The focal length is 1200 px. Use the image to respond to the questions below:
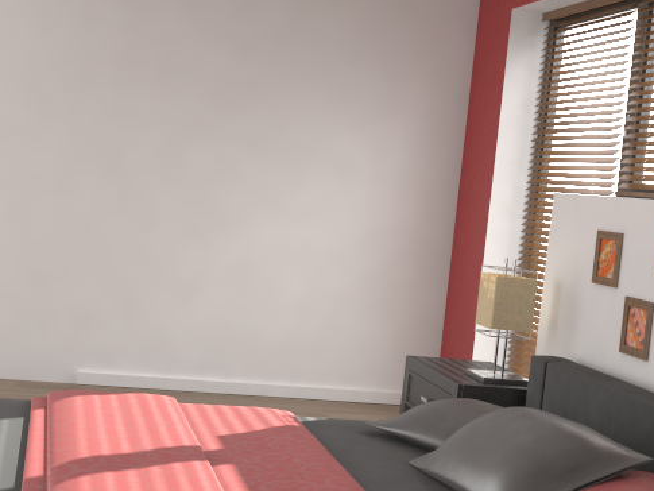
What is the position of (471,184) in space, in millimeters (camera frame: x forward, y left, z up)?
(6251, -758, 322)

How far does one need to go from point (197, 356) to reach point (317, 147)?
4.09ft

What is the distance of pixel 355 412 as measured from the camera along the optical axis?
20.0ft

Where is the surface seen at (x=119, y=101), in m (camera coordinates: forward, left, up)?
(6.01, 1.04, 0.72)

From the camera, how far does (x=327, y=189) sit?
247 inches

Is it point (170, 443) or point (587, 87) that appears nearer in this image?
point (170, 443)

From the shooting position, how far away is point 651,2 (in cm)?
494

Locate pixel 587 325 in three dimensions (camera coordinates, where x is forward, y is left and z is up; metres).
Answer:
(4.53, -0.99, -0.31)

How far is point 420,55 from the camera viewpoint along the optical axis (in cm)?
634

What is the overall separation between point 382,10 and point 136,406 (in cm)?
315

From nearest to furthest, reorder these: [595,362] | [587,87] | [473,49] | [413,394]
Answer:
[595,362]
[413,394]
[587,87]
[473,49]

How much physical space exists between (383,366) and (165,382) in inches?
45.7

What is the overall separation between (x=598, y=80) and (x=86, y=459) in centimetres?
317

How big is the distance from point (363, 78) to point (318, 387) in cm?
165

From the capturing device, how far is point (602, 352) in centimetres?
439

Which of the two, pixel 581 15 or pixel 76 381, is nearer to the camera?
pixel 581 15

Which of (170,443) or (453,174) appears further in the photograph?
(453,174)

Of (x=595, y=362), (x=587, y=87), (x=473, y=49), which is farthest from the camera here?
(x=473, y=49)

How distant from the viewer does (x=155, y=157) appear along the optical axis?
607cm

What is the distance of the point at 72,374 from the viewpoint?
6056mm

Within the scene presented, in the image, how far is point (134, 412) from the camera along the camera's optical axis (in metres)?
3.73

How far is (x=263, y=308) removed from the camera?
6.24 meters

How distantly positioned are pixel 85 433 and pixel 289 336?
297 centimetres
